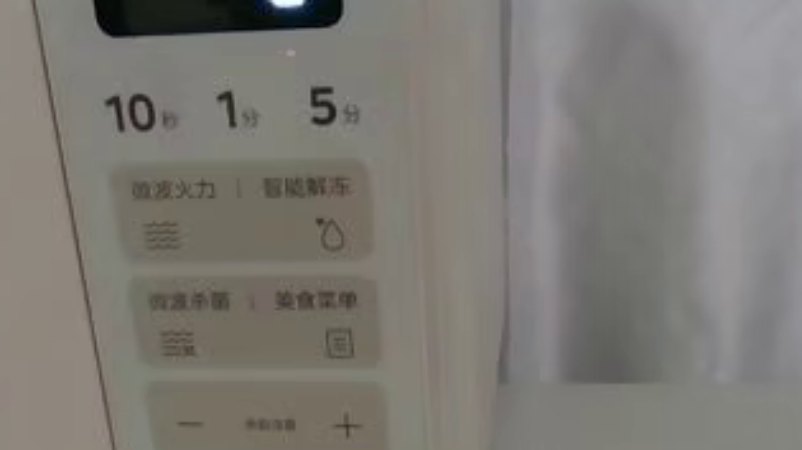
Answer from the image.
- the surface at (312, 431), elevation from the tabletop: 11.5 cm
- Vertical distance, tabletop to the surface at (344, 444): 11.1 cm
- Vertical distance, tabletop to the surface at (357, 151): 18.2 cm
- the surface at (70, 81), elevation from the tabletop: 19.9 cm
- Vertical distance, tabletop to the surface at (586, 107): 12.5 cm
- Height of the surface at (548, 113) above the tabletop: 12.2 cm
